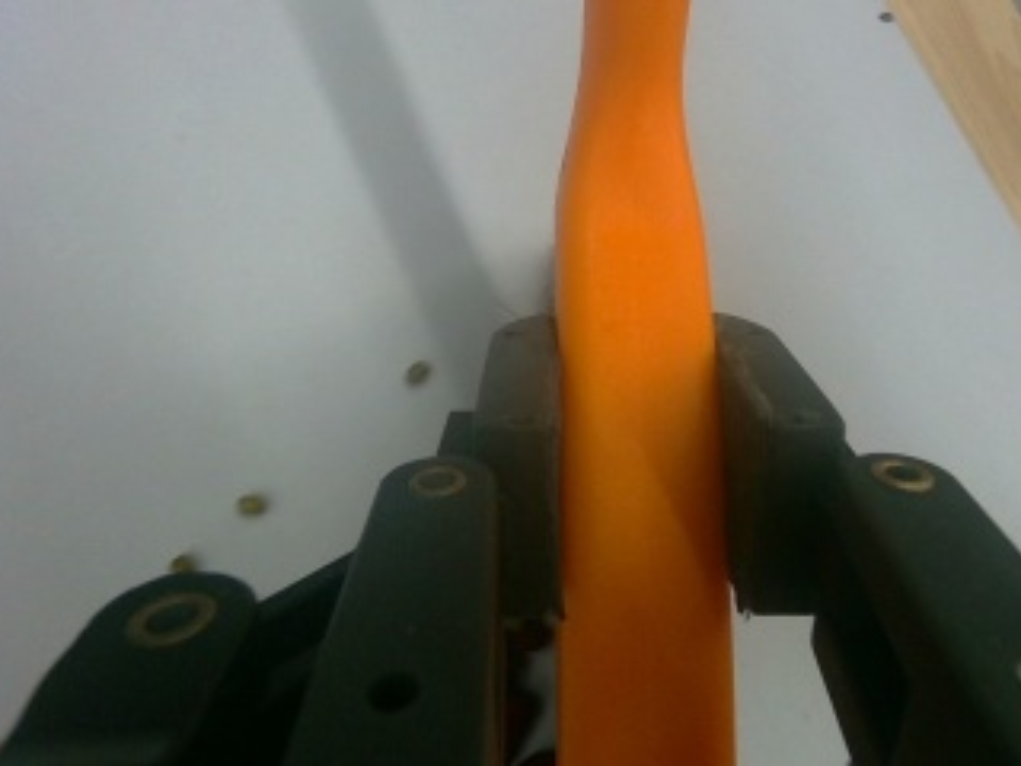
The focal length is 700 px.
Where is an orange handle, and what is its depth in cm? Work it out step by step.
Pixel: (646, 633)
Opposite edges: (566, 383), (713, 382)
Apparent size = √((713 − 566)² + (383 − 382)²) = 147 px
Actual size ≈ 1.9 cm
Distance from the camera = focal length × actual size ÷ apparent size = 700 × 1.9 ÷ 147 = 9.0 cm
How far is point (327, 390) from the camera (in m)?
0.15
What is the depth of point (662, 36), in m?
0.08
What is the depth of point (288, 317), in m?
0.15
